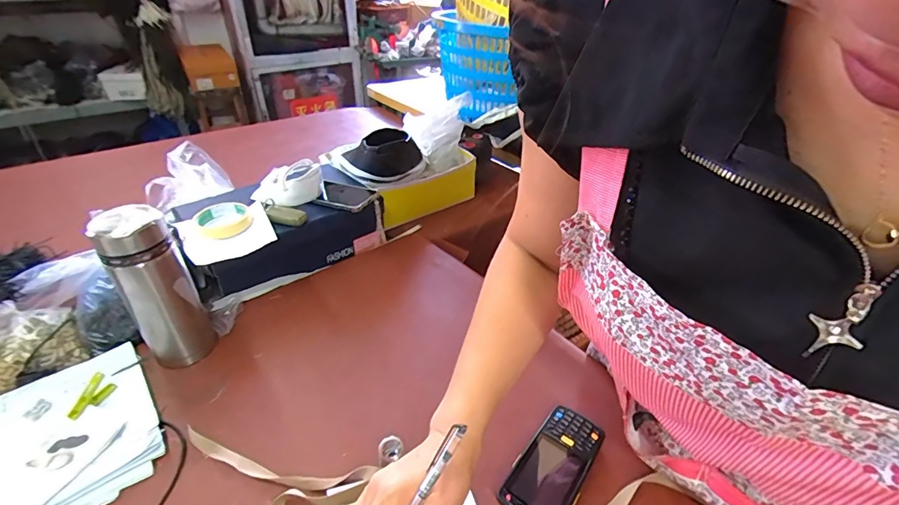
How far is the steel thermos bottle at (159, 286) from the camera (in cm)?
58.9
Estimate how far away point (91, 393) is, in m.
0.539
